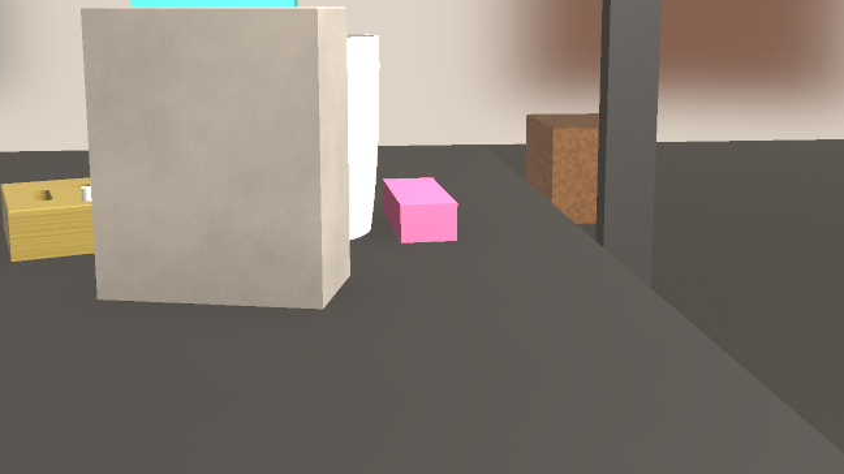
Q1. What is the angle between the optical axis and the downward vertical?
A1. 76 degrees

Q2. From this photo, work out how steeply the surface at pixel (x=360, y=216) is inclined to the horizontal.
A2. 83 degrees

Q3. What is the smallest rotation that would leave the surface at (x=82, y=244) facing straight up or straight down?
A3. 90 degrees

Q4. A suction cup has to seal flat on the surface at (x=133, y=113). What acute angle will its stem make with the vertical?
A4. 90 degrees

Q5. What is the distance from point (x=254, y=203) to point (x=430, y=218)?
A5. 135 mm

